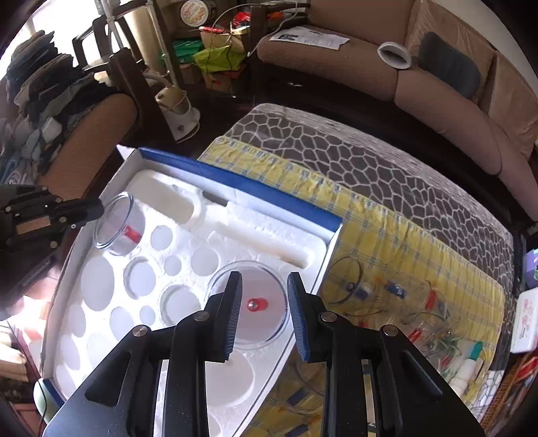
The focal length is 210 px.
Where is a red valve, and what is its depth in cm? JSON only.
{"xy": [257, 304], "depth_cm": 17.1}
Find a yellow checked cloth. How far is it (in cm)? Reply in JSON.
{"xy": [403, 242], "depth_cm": 26.4}
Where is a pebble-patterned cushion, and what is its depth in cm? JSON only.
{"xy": [387, 161], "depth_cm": 33.0}
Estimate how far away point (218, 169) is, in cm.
19.9
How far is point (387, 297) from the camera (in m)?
0.230
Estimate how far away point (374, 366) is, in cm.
5.7
